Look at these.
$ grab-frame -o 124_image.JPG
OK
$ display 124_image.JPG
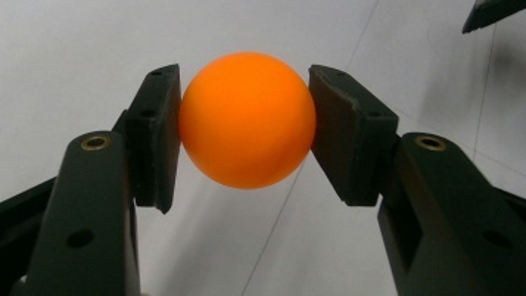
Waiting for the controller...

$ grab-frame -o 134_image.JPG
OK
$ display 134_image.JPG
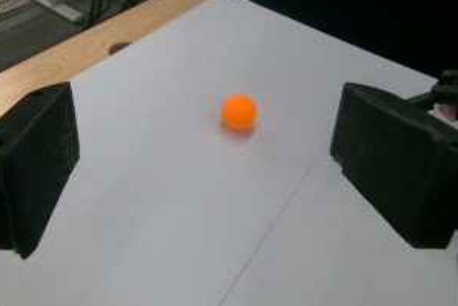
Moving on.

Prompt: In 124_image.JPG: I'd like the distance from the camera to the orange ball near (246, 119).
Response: 3 in

